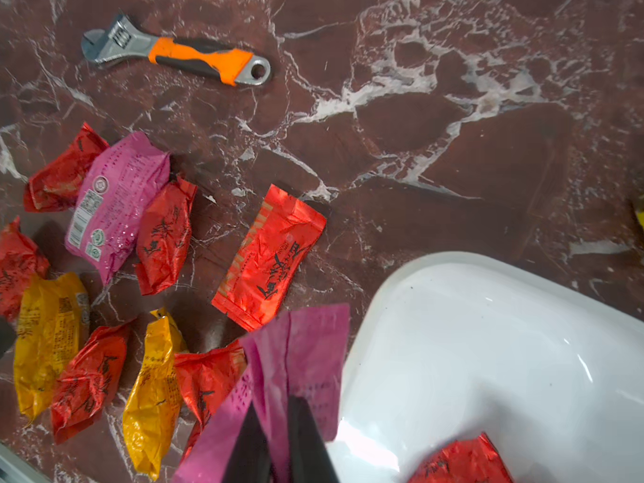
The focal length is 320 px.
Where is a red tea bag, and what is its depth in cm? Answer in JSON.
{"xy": [286, 230], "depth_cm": 25.7}
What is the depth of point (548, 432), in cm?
21.2
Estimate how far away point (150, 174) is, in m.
0.273
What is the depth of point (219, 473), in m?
0.096
